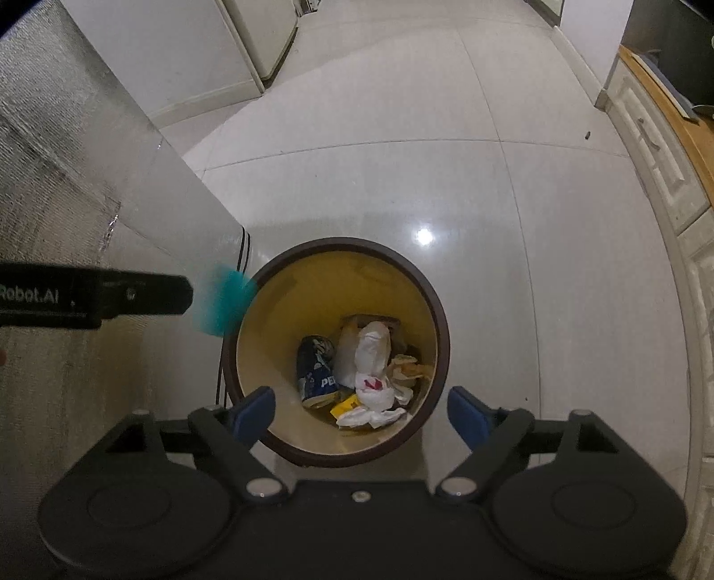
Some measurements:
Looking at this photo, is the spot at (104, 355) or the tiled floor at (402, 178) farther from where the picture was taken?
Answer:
the tiled floor at (402, 178)
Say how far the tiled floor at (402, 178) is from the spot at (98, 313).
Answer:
~68.7 centimetres
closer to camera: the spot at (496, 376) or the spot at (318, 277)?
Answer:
the spot at (318, 277)
